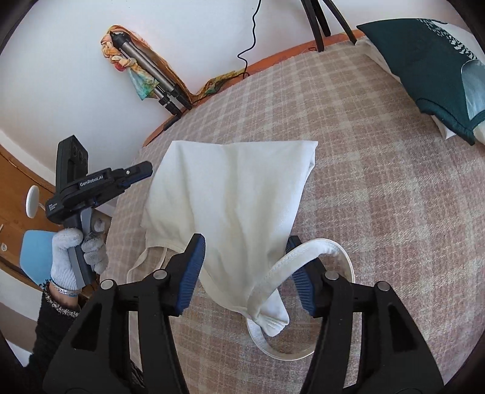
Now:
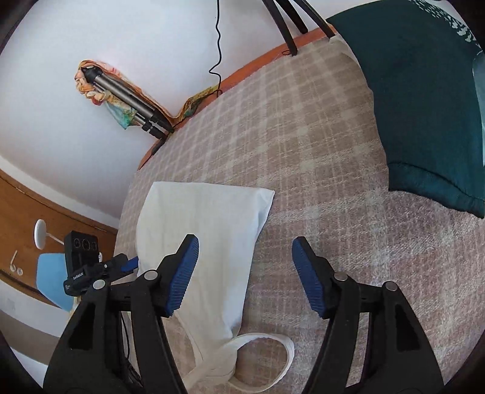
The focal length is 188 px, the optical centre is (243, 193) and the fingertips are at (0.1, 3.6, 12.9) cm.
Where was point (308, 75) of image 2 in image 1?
[336, 67]
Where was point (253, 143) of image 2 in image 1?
[292, 110]
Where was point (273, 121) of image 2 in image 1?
[309, 95]
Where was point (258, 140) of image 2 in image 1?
[296, 108]
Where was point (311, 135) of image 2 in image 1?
[345, 105]
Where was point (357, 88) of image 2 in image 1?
[378, 79]
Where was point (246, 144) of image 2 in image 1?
[284, 111]
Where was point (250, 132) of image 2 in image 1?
[287, 103]
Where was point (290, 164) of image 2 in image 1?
[330, 124]
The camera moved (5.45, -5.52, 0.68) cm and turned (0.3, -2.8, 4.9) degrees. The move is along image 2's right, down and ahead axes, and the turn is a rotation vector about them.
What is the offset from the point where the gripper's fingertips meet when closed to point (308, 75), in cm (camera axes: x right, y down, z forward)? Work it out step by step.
In image 1: (336, 67)
Lens distortion: too large to triangulate
Estimated depth ≈ 23.0 cm
Right of the camera ≈ 9.7 cm
Down from the camera ≈ -17.6 cm
From the fingertips = (right, down, depth) - fingertips = (9.7, -17.6, 23.0) - (0.1, 3.6, 12.9) = (9.6, -21.2, 10.1) cm
Between the fingers? no
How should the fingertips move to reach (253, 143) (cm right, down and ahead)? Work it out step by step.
In image 1: (292, 110)
Lens distortion: too large to triangulate
Estimated depth ≈ 22.7 cm
Right of the camera ≈ 1.2 cm
Down from the camera ≈ -6.2 cm
From the fingertips = (right, down, depth) - fingertips = (1.2, -6.2, 22.7) - (0.1, 3.6, 12.9) = (1.1, -9.8, 9.8) cm
Between the fingers? no
